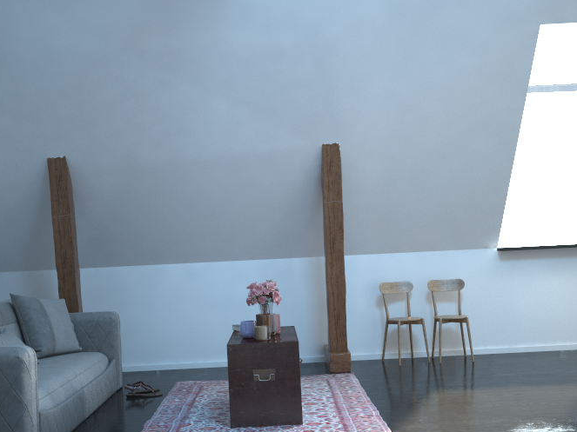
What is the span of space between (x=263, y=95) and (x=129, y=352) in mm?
2681

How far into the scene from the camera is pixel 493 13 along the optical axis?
18.5 ft

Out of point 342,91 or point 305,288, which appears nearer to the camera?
point 342,91

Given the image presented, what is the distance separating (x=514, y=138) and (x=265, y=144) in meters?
2.03

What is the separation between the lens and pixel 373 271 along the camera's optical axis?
700cm

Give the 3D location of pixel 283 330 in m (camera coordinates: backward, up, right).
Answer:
(-5.17, -0.77, -0.04)

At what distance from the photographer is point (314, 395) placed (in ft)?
17.6

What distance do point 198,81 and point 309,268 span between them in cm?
207

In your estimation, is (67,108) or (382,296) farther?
(382,296)

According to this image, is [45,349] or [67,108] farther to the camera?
[67,108]

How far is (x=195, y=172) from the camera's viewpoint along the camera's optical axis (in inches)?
250

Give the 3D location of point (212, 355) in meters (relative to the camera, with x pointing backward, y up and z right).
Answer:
(-6.94, -1.26, -0.68)

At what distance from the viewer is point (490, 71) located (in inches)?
233

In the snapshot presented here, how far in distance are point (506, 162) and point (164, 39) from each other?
9.69 ft

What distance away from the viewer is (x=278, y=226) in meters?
6.76

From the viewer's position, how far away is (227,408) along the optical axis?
199 inches

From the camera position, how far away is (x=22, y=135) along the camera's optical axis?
6.06 m

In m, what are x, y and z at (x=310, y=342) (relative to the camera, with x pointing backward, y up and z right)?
(-6.96, -1.15, 0.20)

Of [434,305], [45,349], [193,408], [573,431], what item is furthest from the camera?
[434,305]

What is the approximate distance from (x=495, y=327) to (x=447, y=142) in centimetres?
185

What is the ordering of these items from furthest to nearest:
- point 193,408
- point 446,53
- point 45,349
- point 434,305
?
point 434,305
point 446,53
point 45,349
point 193,408

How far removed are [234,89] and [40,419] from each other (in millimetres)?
2928

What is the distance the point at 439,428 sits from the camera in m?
4.28
